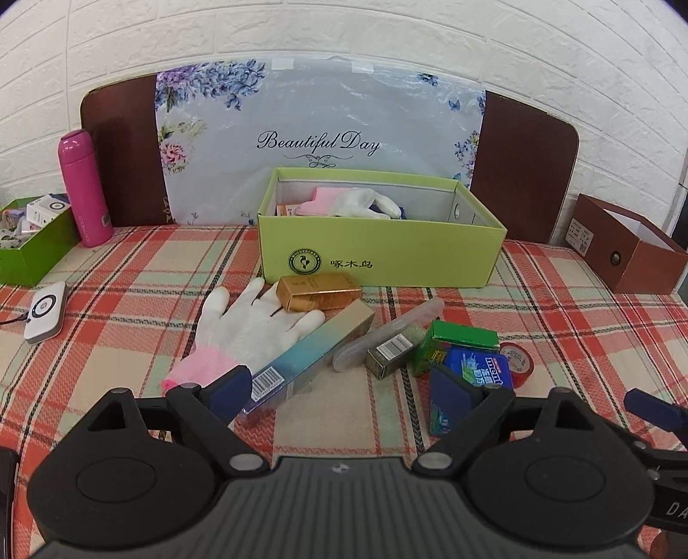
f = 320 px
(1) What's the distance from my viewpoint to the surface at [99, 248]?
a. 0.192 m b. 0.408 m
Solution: b. 0.408 m
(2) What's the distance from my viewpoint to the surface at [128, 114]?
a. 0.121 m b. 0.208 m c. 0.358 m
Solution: c. 0.358 m
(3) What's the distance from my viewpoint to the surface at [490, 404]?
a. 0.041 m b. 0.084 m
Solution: b. 0.084 m
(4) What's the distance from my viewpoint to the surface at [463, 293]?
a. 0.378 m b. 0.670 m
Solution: a. 0.378 m
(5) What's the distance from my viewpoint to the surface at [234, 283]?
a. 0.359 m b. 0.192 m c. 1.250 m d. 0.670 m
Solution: a. 0.359 m
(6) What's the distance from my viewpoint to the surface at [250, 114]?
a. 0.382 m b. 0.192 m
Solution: a. 0.382 m
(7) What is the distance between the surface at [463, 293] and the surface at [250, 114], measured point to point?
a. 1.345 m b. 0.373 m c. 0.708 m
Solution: b. 0.373 m
